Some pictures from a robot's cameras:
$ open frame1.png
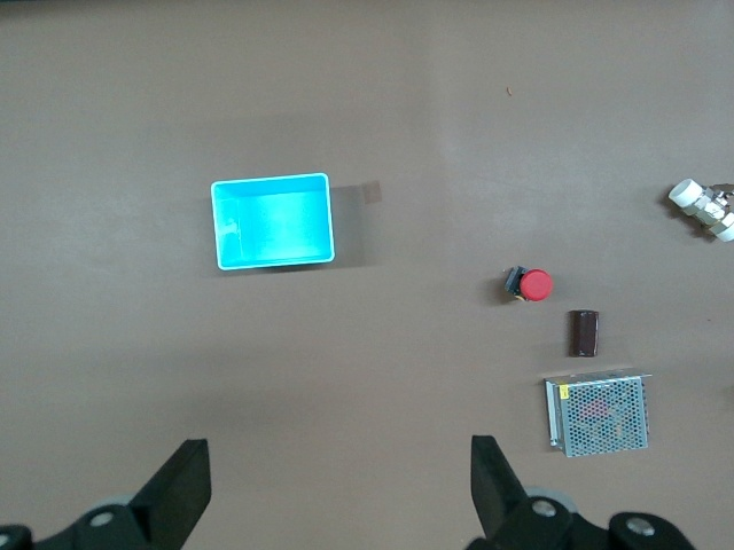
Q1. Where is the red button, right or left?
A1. Right

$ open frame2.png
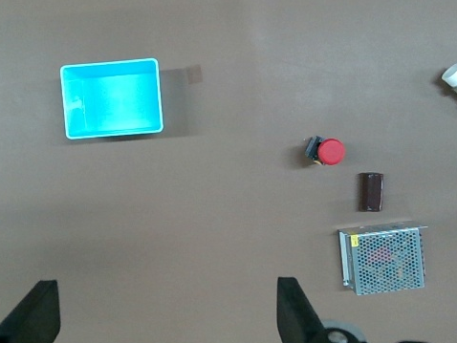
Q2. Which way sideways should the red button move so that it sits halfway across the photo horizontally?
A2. Left

